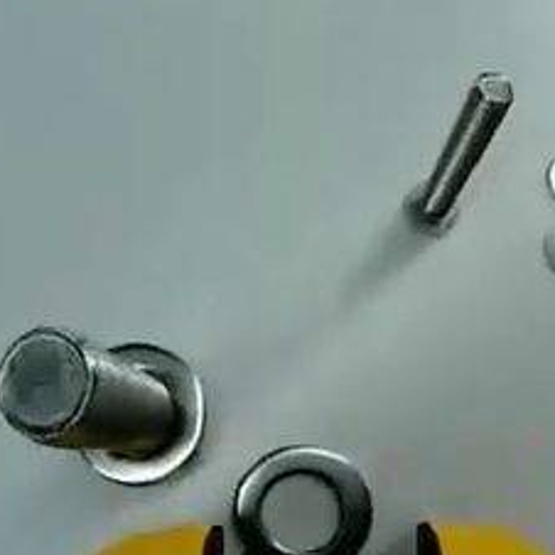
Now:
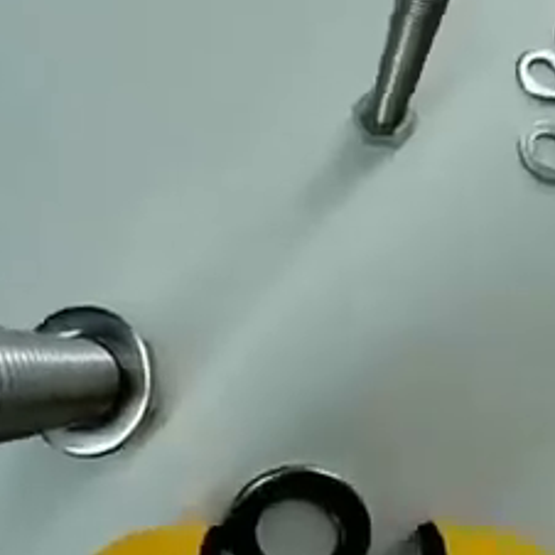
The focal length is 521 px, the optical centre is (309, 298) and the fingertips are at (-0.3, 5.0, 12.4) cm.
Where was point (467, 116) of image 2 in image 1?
[501, 213]
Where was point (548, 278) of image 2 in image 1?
out of view
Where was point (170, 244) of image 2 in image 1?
[227, 301]
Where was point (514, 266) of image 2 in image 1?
[536, 350]
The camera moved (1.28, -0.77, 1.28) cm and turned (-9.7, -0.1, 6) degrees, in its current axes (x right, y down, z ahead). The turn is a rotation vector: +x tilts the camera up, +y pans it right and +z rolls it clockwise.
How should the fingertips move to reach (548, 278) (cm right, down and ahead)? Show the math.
In image 1: out of view, so can't triangulate
Depth ≈ 13.2 cm
Right of the camera ≈ 6.6 cm
Down from the camera ≈ -0.6 cm
From the fingertips = (right, down, depth) - fingertips = (6.6, -0.6, 13.2) - (-0.3, 5.0, 12.4) = (6.9, -5.6, 0.8) cm
Would the fingertips close on that exact spot? no
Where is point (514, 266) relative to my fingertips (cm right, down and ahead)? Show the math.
In image 1: (536, 350)
Lens distortion: too large to triangulate
Depth ≈ 13.3 cm
Right of the camera ≈ 5.5 cm
Down from the camera ≈ -0.9 cm
From the fingertips = (right, down, depth) - fingertips = (5.5, -0.9, 13.3) - (-0.3, 5.0, 12.4) = (5.8, -5.9, 0.9) cm
Would the fingertips close on that exact spot? no
